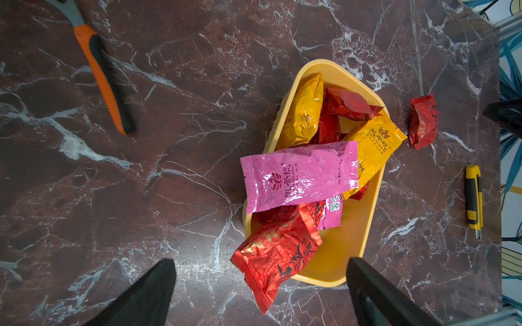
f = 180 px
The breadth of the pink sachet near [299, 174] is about 5cm.
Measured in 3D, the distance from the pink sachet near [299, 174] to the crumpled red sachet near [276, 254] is 7cm.
